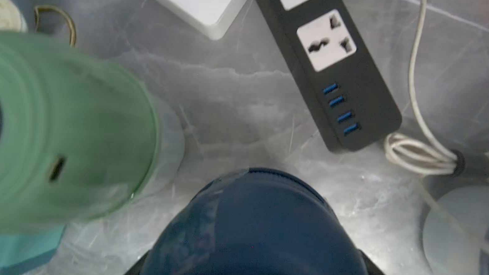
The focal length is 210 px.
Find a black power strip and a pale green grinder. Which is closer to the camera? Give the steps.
Black power strip: pixel (325, 50), depth ≈ 15.4 cm
Pale green grinder: pixel (51, 128), depth ≈ 7.7 cm
Comparison: 7.7 < 15.4
Closer: pale green grinder
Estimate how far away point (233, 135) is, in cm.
18.3
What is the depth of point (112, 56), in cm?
19.2
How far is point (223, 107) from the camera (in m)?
0.185
